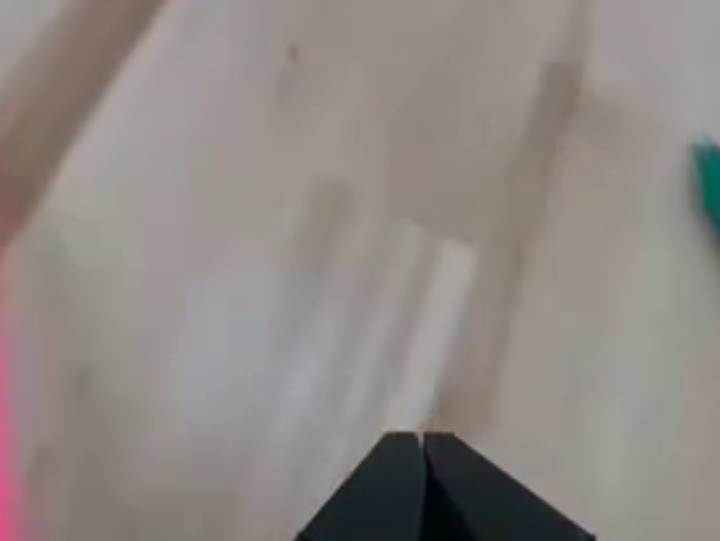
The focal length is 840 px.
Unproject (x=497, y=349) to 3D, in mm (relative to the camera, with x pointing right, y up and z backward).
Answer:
(29, -17, -179)

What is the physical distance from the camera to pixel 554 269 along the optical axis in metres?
0.19

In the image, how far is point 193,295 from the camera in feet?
0.54

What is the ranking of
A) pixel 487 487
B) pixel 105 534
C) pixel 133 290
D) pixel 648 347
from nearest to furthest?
pixel 487 487 < pixel 105 534 < pixel 133 290 < pixel 648 347

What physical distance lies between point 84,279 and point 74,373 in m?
0.02

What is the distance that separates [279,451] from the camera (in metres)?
0.16

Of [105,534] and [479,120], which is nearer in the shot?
[105,534]

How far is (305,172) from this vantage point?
18.4 cm

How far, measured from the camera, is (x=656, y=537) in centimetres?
17.0

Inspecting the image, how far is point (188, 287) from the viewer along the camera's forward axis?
6.51 inches

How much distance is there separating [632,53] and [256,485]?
155 millimetres

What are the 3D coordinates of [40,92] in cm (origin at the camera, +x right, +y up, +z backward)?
(-6.5, 3.6, -17.4)

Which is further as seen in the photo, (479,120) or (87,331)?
(479,120)

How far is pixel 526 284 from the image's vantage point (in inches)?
7.39

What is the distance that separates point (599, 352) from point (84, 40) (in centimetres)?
13.0

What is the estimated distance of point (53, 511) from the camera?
141mm

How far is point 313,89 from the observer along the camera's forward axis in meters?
0.20

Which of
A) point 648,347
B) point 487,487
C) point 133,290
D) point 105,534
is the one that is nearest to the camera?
point 487,487

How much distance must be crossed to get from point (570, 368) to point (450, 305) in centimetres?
3.0

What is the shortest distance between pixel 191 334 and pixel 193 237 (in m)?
0.02

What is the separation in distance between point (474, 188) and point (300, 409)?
2.69 inches

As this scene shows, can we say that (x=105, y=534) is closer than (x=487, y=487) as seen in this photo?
No

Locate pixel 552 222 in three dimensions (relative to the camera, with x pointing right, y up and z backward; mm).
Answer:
(45, 11, -198)
